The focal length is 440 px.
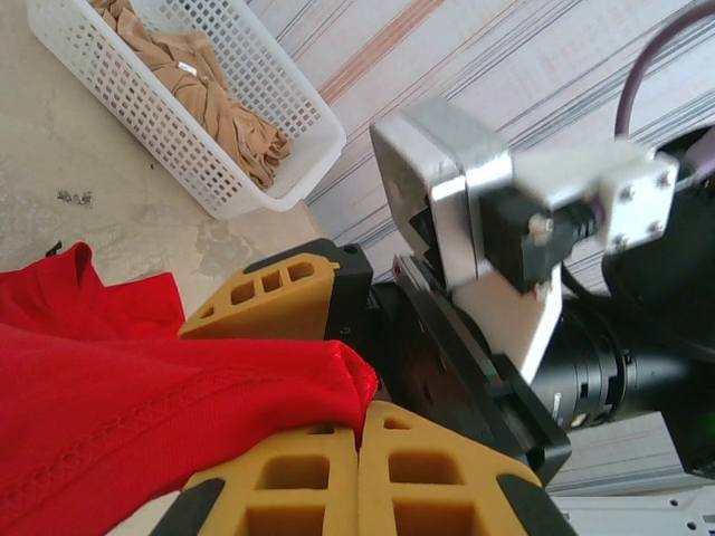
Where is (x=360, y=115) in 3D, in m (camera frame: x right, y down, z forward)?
(0.011, -0.229, 0.666)

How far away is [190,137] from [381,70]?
1.062 feet

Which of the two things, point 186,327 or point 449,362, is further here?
point 186,327

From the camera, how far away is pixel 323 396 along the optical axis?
7.8 centimetres

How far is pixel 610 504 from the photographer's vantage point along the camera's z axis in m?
0.382

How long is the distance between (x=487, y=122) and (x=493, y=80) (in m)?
0.053

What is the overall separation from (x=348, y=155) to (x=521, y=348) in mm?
593

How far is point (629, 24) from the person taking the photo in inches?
19.40

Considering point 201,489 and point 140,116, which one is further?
point 140,116

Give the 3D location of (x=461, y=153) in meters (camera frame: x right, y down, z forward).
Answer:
(0.028, -0.029, 0.112)

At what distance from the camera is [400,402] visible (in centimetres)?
16.7

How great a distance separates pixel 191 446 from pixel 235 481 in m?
0.012

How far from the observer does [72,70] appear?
0.451 meters

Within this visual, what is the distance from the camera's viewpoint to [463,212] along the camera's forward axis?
0.117 metres

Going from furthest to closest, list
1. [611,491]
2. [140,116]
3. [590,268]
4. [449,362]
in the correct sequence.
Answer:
[611,491], [590,268], [140,116], [449,362]

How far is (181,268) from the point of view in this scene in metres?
0.458

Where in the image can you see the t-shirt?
(112, 380)

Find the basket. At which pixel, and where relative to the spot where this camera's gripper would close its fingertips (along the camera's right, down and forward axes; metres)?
[168, 123], offset (-0.186, -0.176, 0.340)

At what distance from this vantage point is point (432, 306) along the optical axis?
15.8cm
